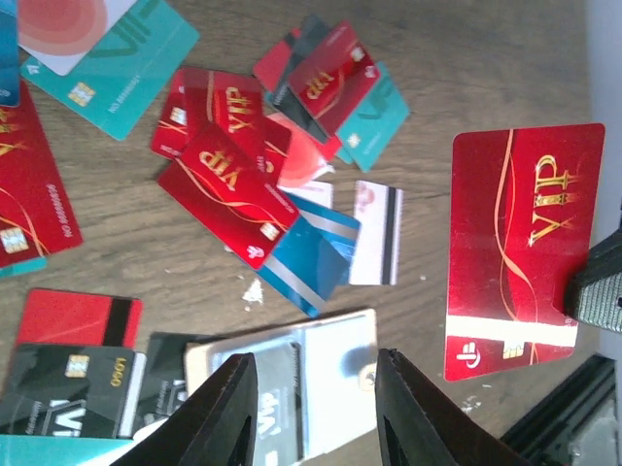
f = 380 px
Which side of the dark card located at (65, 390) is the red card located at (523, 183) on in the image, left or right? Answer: Right
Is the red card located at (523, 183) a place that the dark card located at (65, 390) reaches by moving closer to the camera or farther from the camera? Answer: Closer
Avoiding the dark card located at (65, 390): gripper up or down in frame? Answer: Up
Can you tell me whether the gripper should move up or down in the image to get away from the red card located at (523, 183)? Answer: Down
